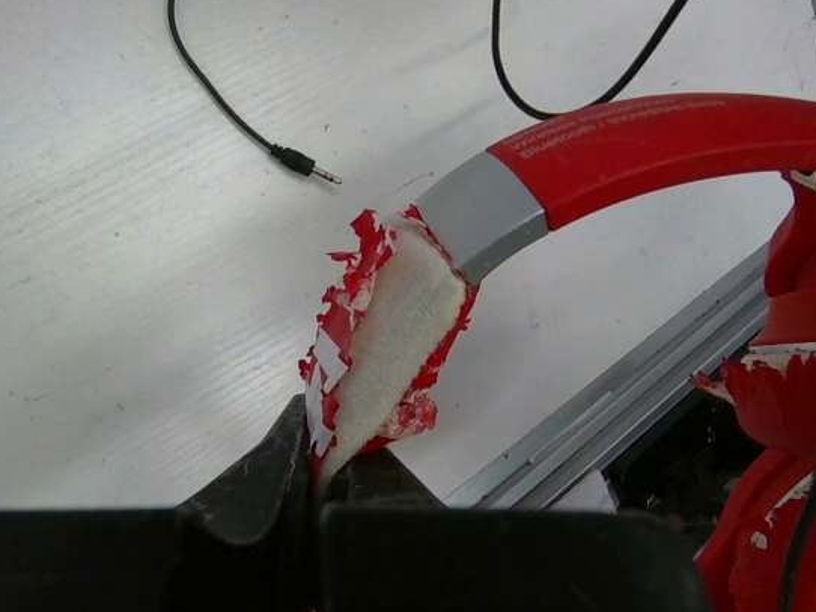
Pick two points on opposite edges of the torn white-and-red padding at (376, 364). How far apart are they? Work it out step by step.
Real size ≈ 4.0 cm
Opposite edges: (350, 457), (420, 215)
Size in pixels = √((420 - 350)² + (457 - 215)²) = 252 px
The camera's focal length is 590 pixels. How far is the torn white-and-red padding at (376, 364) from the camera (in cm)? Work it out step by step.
Distance = focal length × real size / size in pixels = 590 × 4.0 / 252 = 9.4 cm
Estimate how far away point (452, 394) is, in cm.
31.7
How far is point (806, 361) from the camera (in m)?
0.11
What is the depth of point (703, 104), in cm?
8.9
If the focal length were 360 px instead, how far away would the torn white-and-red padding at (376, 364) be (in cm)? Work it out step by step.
Distance = focal length × real size / size in pixels = 360 × 4.0 / 252 = 5.7 cm
